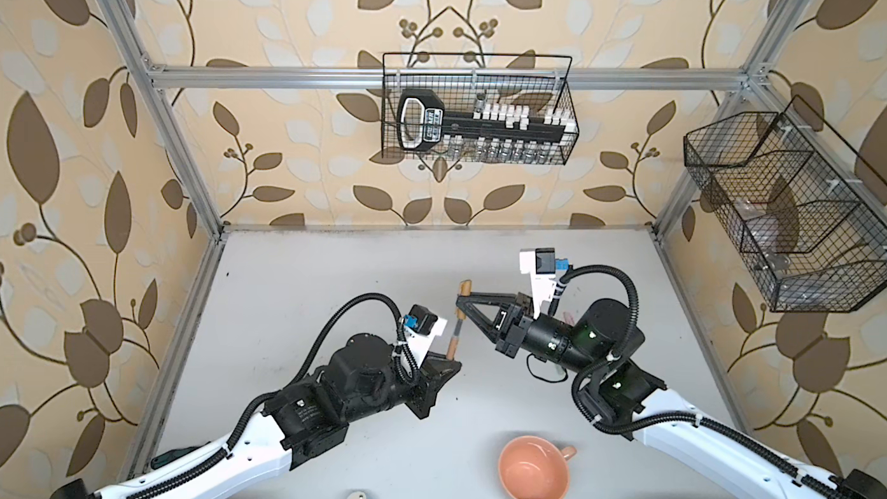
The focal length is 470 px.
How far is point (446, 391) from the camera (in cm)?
69.1
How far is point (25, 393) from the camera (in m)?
0.657
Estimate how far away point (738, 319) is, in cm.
99.0
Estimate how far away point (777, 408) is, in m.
0.873
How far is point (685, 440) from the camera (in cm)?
51.1
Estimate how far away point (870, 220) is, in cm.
66.1
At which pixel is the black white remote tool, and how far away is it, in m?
(423, 123), 0.853 m
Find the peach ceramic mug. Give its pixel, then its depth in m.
(534, 471), 0.833 m
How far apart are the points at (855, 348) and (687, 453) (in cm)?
45.7
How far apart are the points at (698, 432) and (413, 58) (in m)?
0.783
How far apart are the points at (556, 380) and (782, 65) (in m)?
0.758
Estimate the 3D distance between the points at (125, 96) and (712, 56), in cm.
113.8
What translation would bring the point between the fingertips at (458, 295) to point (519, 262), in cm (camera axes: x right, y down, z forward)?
7.5, -4.6, -4.8
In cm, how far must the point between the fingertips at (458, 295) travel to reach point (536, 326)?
11.5
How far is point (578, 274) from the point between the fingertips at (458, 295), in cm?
16.4
